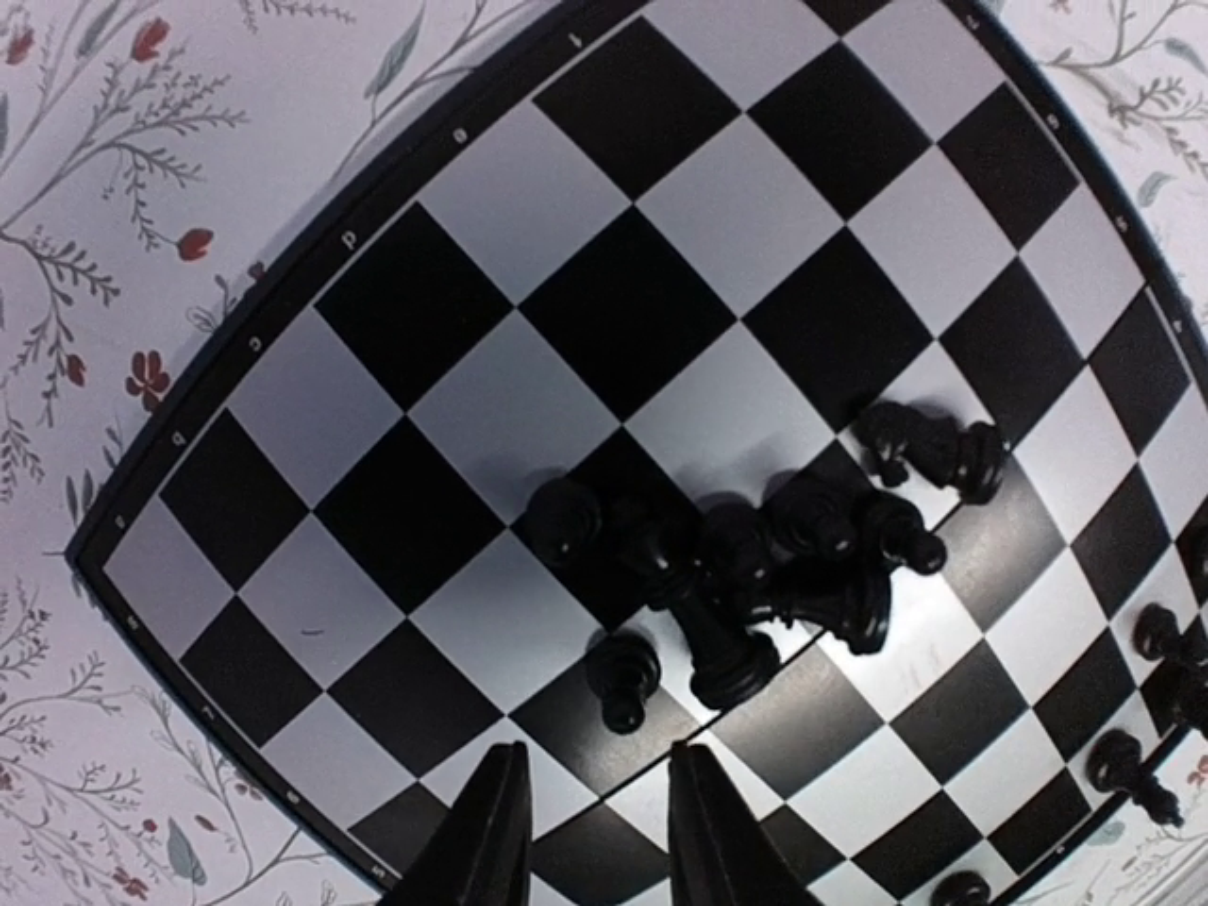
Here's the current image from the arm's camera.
Edge to edge, how wide is the lone pawn near <623, 680>? Tell me briefly.
Just about 1.5 centimetres.
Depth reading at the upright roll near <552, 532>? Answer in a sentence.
I can't answer that: there isn't an upright roll in the photo.
